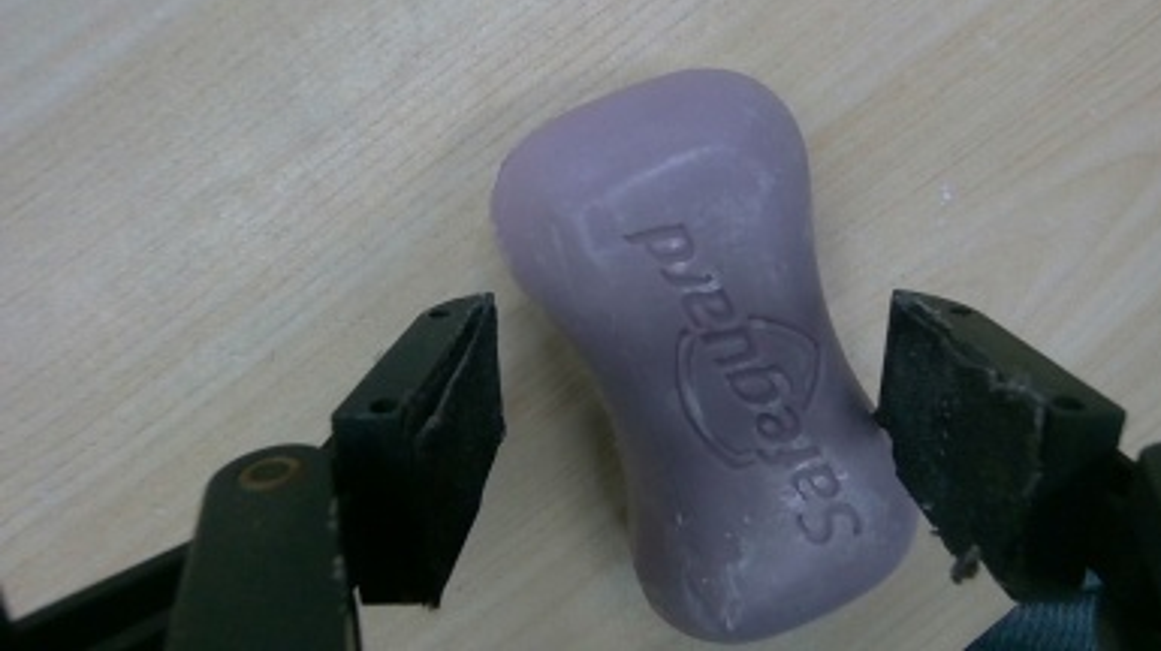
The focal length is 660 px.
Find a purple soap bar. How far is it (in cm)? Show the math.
Location: (655, 203)
Endpoints: (612, 94), (820, 614)
Span in pixels = sqrt((820 - 612)^2 + (614 - 94)^2) = 560 px
Real span: about 9.2 cm
Distance = focal length * real span / span in pixels = 660 * 9.2 / 560 = 10.8 cm
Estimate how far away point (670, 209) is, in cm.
9.9
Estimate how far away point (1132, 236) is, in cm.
14.4
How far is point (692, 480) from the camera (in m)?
0.11
